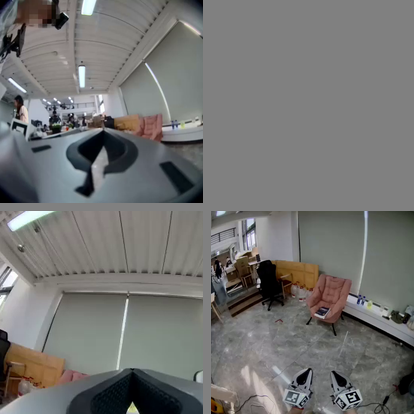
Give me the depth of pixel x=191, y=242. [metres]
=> Roughly 1.22 m
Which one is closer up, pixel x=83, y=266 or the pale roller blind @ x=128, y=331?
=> The pale roller blind @ x=128, y=331
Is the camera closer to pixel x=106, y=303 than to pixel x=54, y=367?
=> No
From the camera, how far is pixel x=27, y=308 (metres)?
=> Roughly 2.83 m
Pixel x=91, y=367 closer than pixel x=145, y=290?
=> Yes
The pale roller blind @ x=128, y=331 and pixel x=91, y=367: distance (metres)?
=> Roughly 0.91 m
